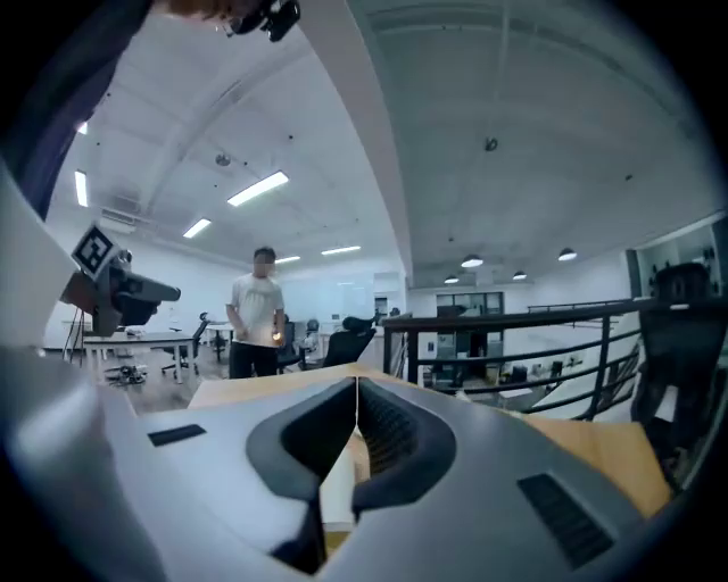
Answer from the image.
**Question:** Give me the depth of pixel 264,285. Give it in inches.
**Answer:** 57.8 in

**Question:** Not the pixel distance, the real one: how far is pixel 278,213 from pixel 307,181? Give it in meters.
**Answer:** 1.403 m

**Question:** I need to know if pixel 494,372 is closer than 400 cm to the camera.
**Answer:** No

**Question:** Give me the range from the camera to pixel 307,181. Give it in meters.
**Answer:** 2.940 m

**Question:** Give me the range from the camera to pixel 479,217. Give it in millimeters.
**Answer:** 3786 mm

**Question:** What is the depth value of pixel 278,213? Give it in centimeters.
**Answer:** 385.2 cm

